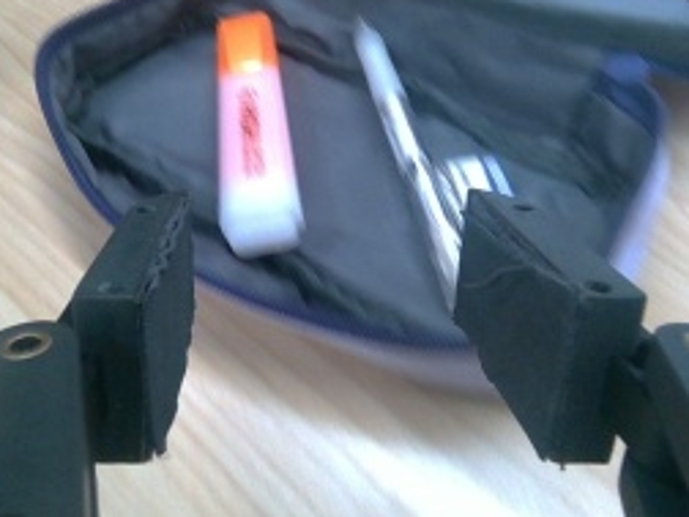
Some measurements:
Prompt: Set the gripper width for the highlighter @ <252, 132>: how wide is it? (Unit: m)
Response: 0.024 m.

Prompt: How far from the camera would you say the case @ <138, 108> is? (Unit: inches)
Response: 9.6 in.

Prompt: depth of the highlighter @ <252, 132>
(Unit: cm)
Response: 20.5 cm.

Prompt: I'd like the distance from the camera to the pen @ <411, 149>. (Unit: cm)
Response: 20.2 cm.

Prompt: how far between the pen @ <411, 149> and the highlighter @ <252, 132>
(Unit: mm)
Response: 54 mm.

